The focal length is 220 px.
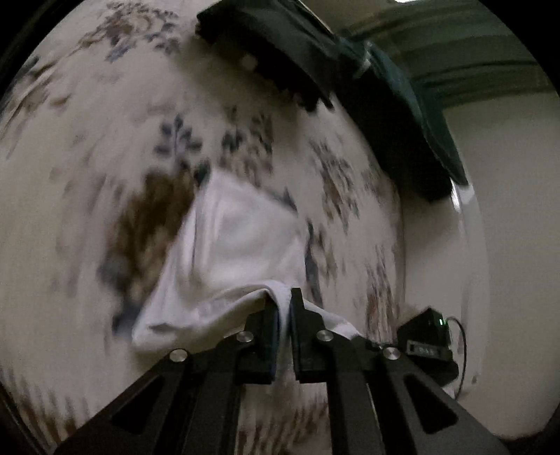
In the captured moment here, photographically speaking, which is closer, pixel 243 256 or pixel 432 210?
pixel 243 256

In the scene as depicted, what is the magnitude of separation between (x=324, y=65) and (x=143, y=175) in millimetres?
400

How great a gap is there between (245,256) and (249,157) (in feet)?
0.513

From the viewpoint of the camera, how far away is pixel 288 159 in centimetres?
38.9

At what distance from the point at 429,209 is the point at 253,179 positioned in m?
1.166

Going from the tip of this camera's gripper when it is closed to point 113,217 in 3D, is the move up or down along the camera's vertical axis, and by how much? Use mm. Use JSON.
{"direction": "up", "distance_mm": 56}

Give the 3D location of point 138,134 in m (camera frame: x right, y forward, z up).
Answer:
(-0.168, 0.193, 0.123)

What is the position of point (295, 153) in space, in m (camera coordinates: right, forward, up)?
(0.031, 0.407, 0.169)

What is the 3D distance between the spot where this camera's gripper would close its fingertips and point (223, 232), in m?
0.149

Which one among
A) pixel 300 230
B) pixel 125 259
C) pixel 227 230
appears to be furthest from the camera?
pixel 300 230

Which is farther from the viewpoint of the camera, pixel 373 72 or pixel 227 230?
pixel 373 72

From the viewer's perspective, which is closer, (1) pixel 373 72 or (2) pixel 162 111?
(2) pixel 162 111

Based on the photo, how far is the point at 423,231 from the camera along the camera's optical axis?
102.6 centimetres

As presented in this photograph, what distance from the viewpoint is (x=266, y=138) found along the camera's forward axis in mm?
351

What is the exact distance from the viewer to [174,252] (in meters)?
0.217

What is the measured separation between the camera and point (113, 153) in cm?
17.0

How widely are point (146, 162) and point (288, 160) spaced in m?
0.260

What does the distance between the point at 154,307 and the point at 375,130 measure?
0.892 metres

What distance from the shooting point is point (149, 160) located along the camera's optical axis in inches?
8.01

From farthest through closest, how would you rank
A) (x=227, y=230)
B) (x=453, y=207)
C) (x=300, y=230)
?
(x=453, y=207), (x=300, y=230), (x=227, y=230)

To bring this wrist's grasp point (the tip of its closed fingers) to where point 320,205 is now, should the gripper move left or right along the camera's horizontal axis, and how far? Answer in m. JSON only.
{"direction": "right", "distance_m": 0.086}

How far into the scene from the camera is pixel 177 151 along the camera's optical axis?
0.758 ft

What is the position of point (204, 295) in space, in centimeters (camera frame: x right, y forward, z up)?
(-8.7, 23.1, -6.5)

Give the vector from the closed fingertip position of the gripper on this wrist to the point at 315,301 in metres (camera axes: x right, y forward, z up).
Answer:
(0.067, 0.264, -0.086)

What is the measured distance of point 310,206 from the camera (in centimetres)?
42.3

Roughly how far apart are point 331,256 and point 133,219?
381mm

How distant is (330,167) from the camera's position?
504mm
